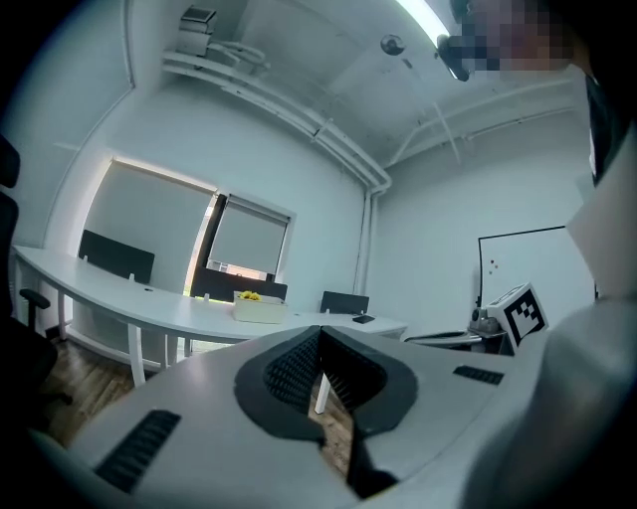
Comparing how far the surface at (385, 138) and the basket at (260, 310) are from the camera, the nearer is the basket at (260, 310).
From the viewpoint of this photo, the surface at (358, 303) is 1.87 m away.
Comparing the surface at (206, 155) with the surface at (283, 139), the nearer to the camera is the surface at (206, 155).
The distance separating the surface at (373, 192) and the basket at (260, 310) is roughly 2.33 m.
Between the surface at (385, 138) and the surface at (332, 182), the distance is 1.35 m.
